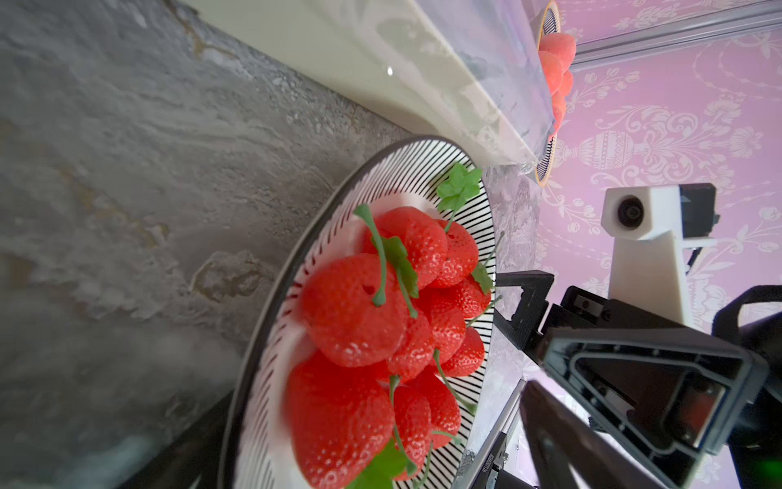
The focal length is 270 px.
| remaining stroke from the gripper tips to the plate seen at (400, 177) | 0.063 m |
| lateral move to align with the plate seen at (400, 177) | right: 0.006 m |
